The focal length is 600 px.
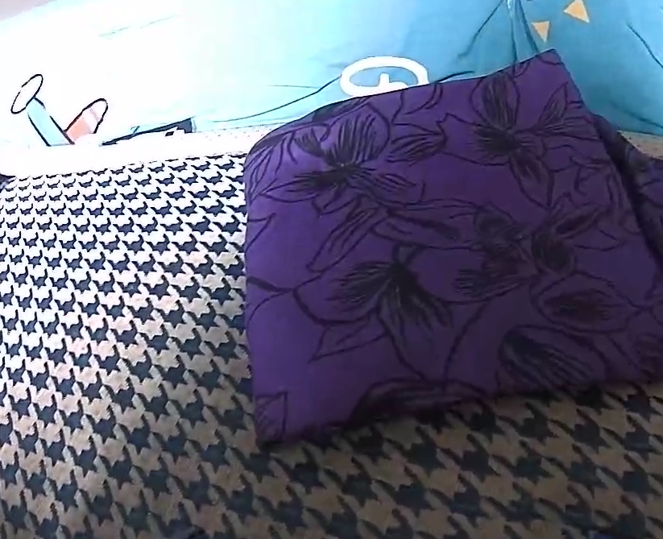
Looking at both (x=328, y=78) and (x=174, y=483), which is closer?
(x=174, y=483)

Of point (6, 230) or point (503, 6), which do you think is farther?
point (6, 230)

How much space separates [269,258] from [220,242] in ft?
0.337

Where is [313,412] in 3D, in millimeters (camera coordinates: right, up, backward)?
(-8, -62, -256)

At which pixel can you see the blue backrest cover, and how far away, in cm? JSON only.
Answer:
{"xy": [235, 41], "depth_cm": 53.4}

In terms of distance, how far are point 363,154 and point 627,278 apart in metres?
0.179

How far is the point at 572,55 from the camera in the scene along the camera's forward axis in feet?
1.436

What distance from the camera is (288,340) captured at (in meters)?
0.284

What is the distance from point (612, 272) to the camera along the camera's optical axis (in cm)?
28.0

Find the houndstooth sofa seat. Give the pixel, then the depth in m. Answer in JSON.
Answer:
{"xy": [74, 355], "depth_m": 0.364}

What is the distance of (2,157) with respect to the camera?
0.643 meters

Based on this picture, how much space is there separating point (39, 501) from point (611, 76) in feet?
1.620

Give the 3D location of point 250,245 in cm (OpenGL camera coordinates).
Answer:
(-4.7, 1.5, -34.5)

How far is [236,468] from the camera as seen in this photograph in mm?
272

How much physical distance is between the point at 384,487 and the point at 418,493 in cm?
1.6

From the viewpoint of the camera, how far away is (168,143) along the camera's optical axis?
562 mm

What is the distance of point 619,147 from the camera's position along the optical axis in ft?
1.142

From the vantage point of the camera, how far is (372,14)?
1.590 feet

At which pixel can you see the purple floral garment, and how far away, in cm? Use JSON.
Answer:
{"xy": [461, 259], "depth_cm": 29.8}

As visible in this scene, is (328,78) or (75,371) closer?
(75,371)
